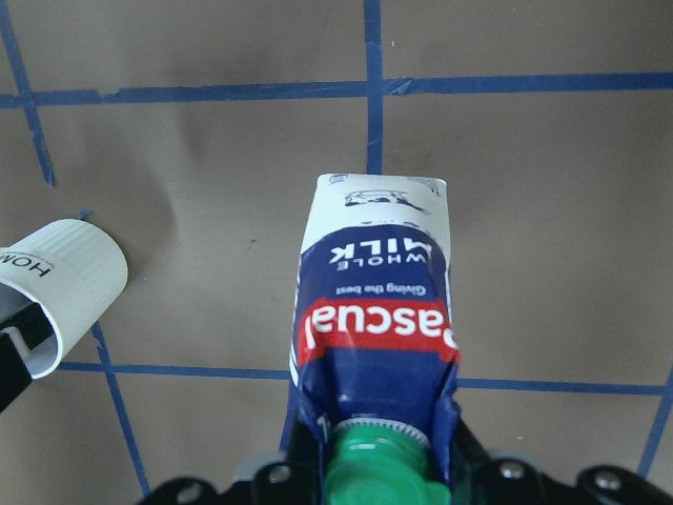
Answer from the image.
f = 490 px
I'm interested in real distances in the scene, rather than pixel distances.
- How far is pixel (x=383, y=21) to pixel (x=657, y=452)? Tell me briefly.
- Estimated: 16.5 in.
- How far is pixel (x=40, y=123) to pixel (x=585, y=460)? Tell me briefly.
- Estimated: 20.5 in.
- How far is pixel (x=597, y=42) to pixel (x=63, y=96)? Tell me briefly.
- Estimated: 13.7 in.
- Tell me the distance from the viewpoint to pixel (x=597, y=42). Tell me briefly.
- About 11.4 in from the camera.
- Relative to the camera, is pixel (x=657, y=452) farther off than pixel (x=40, y=123)? Reply YES or NO.
- YES
- Is pixel (x=383, y=21) further back in the scene than pixel (x=585, y=460)? Reply YES or NO.
- NO
- the depth at pixel (x=63, y=32)? Tell me briefly.
- Somewhere near 12.6 in.
- distance camera pixel (x=63, y=96)
Tell me briefly.
- Approximately 13.3 in.
